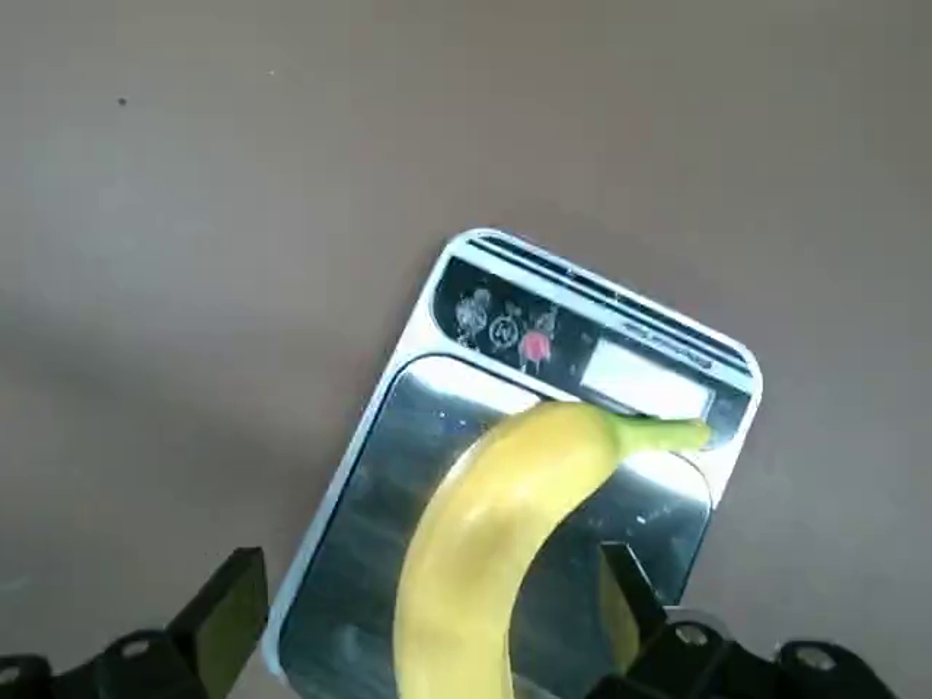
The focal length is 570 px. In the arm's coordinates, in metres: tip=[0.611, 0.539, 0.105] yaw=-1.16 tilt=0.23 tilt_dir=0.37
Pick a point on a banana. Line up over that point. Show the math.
Banana: pixel (497, 506)
Spot straight below the gripper: (441, 527)
Gap right in the picture ~ 0.018 m
Gap up in the picture ~ 0.007 m
Picture right, in the arm's axes = (cos(yaw), sin(yaw)) = (cos(-1.16), sin(-1.16)) = (0.399, -0.917)
Picture up, in the arm's axes = (-sin(yaw), cos(yaw)) = (0.917, 0.399)
Move = gap right * picture right + gap up * picture up = 0.018 * (0.399, -0.917) + 0.007 * (0.917, 0.399) = (0.014, -0.014) m
New position = tip + move = (0.611, 0.539) + (0.014, -0.014) = (0.625, 0.525) m
Length of the move = sqrt(0.014**2 + (-0.014)**2) = 0.01980 m
Lined up before moving (within 0.02 m)? 0.01980 < 0.02, so yes
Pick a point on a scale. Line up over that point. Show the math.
Scale: pixel (513, 328)
Spot straight below the gripper: (441, 527)
Gap right in the picture ~ 0.028 m
Gap up in the picture ~ 0.072 m
Picture right, in the arm's axes = (cos(yaw), sin(yaw)) = (cos(-1.16), sin(-1.16)) = (0.399, -0.917)
Picture up, in the arm's axes = (-sin(yaw), cos(yaw)) = (0.917, 0.399)
Move = gap right * picture right + gap up * picture up = 0.028 * (0.399, -0.917) + 0.072 * (0.917, 0.399) = (0.077, 0.003) m
New position = tip + move = (0.611, 0.539) + (0.077, 0.003) = (0.688, 0.542) m
Length of the move = sqrt(0.077**2 + 0.003**2) = 0.077 m
Lined up before moving (within 0.02 m)? 0.077 >= 0.02, so no
